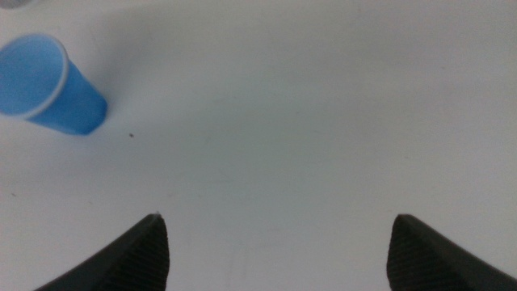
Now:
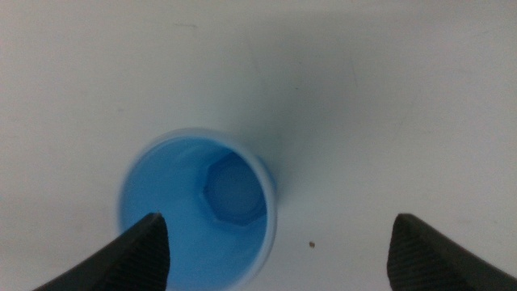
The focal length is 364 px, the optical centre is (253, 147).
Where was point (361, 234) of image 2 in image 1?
[162, 122]
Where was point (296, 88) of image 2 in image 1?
[124, 51]
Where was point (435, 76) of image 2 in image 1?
[199, 32]
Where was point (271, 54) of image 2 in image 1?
[110, 36]
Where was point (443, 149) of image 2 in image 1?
[205, 67]
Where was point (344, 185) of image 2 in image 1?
[152, 97]
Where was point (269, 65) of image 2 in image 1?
[109, 42]
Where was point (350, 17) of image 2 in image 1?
[153, 12]
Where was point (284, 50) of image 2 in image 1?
[117, 33]
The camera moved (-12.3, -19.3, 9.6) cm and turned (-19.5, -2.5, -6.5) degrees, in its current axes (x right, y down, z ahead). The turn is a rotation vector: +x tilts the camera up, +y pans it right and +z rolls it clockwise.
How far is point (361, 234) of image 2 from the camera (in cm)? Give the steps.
In image 1: (162, 122)
Lens distortion: small
Corrected for the turn = (162, 122) rotated by (19.5, 2.5, 6.5) degrees = (182, -20)
Disparity in y = -20 - 234 = -254 px
Pixels from centre = -20 - 147 = -167 px
Depth = (focal length * move down - pixels from centre * move ahead) / disparity = (364 * (-19.3) - (-167) * 9.6) / (-254) = (-7025.2 - (-1603.2)) / (-254) = -5422 / (-254) = 21.3 cm
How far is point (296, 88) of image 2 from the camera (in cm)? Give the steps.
In image 1: (124, 51)
Lens distortion: small
Corrected for the turn = (124, 51) rotated by (19.5, 2.5, 6.5) degrees = (142, -115)
Disparity in y = -115 - 88 = -203 px
Pixels from centre = -115 - 147 = -262 px
Depth = (focal length * move down - pixels from centre * move ahead) / disparity = (364 * (-19.3) - (-262) * 9.6) / (-203) = (-7025.2 - (-2515.2)) / (-203) = -4510 / (-203) = 22.2 cm
